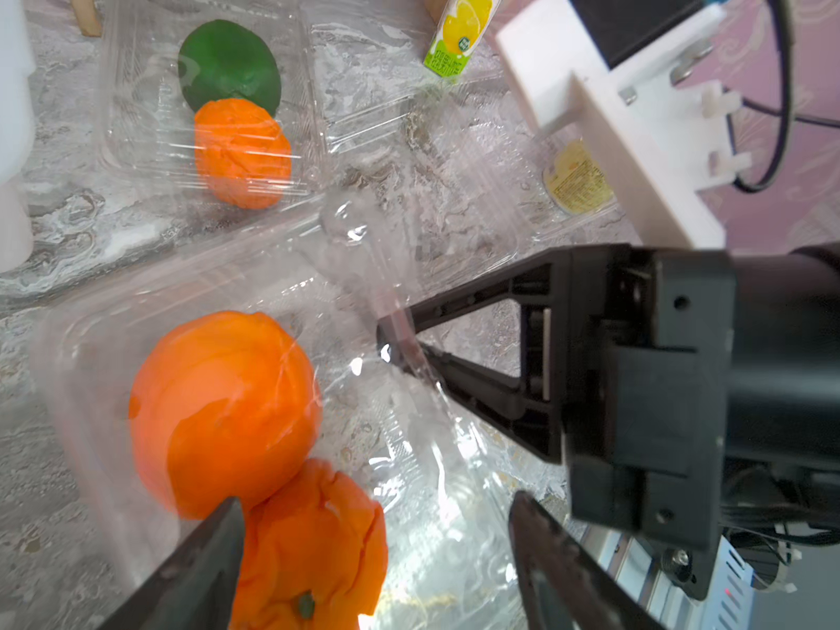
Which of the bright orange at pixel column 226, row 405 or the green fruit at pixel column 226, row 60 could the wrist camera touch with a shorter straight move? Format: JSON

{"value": "the bright orange"}

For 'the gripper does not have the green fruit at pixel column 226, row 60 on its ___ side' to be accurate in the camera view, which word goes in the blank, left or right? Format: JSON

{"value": "right"}

